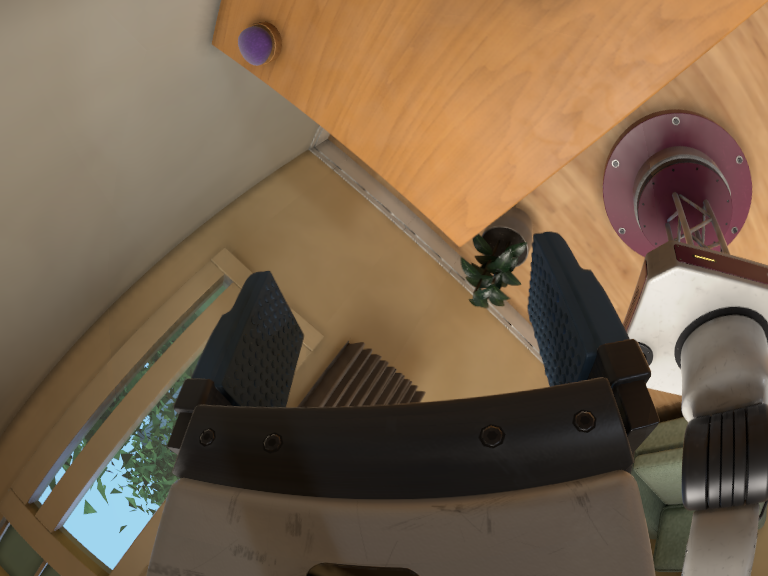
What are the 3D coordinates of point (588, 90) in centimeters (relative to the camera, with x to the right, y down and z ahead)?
(22.5, -21.7, 29.8)

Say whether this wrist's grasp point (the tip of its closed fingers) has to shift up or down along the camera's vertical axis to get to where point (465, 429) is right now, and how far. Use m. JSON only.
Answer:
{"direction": "down", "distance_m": 0.025}

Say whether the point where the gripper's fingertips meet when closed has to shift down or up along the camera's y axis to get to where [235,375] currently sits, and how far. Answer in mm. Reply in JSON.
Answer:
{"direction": "down", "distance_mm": 25}

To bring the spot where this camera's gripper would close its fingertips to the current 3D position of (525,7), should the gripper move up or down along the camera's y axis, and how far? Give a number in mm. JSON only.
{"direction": "up", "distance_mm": 300}

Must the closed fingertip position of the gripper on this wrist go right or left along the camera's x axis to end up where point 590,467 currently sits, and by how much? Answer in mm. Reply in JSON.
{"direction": "right", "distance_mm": 28}

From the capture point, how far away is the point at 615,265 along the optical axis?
1.172m

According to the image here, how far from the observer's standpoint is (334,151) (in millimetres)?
1475

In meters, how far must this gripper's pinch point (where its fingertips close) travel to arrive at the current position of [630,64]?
0.364

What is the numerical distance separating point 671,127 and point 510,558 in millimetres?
1187

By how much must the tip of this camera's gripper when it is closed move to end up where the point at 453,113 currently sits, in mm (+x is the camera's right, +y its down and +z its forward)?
(81, -224, 274)

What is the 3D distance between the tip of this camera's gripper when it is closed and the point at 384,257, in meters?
1.259

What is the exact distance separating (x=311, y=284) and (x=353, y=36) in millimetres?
893

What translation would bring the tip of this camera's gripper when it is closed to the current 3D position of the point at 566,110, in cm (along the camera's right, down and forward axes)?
(20.0, -20.3, 19.7)

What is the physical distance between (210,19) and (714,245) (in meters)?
1.227

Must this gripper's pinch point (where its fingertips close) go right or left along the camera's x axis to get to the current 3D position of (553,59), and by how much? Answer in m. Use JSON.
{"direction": "right", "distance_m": 0.177}

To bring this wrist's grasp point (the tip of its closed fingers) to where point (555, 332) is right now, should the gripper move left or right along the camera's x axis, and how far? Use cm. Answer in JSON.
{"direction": "right", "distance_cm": 4.3}

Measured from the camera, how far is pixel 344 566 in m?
0.043

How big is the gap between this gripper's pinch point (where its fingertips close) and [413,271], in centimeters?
130.1

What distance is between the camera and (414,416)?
64 mm

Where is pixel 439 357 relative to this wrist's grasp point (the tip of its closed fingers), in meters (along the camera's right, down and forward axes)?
(0.205, 0.265, 1.187)
